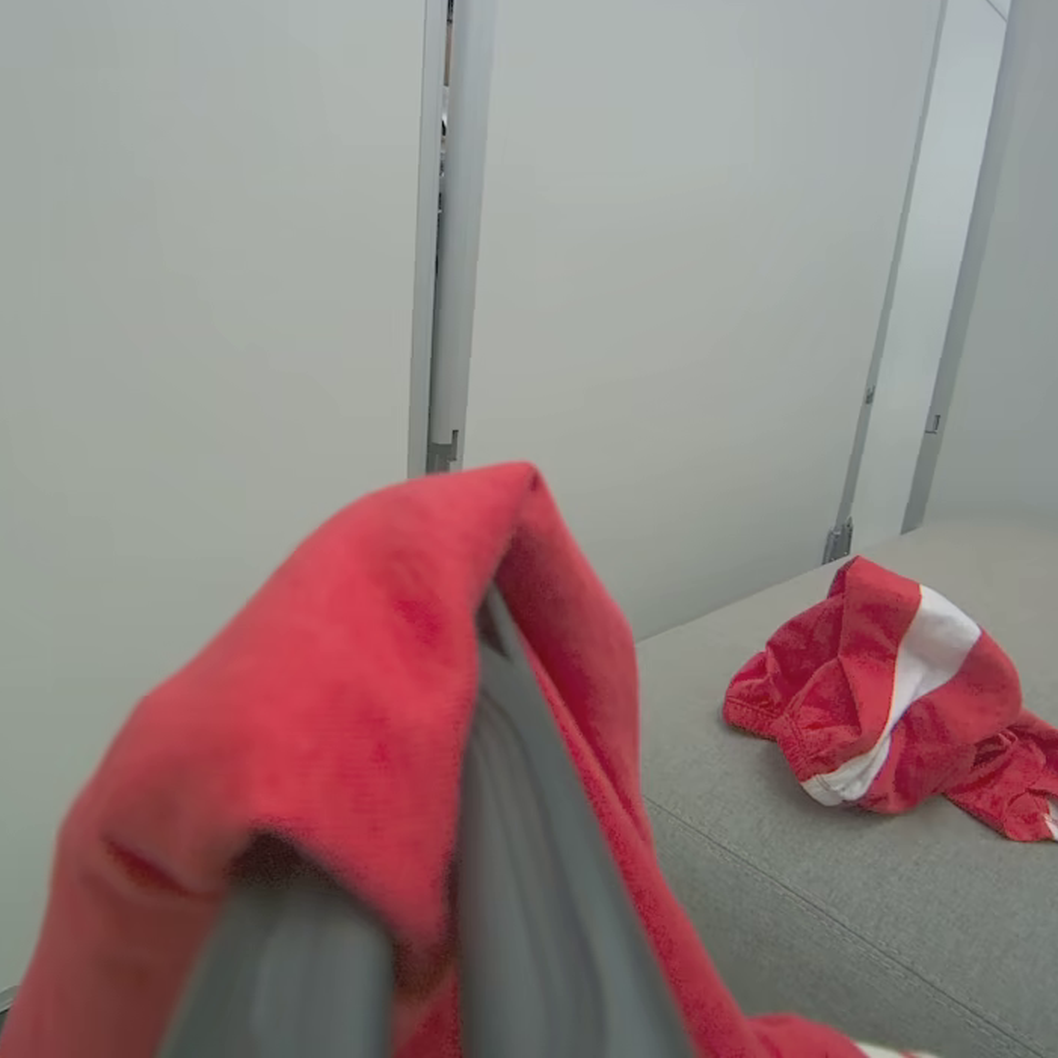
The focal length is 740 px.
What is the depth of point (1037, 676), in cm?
58.6
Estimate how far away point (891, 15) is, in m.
1.11
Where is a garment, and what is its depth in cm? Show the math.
Pixel: (879, 685)
Edge pixels: (865, 807), (1003, 651)
Size in the image = √((1003 − 865)² + (807 − 651)²) = 208 px
Real size ≈ 12.3 cm
Distance = focal length × real size ÷ size in the image = 740 × 12.3 ÷ 208 = 43.8 cm
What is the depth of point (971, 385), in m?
1.20
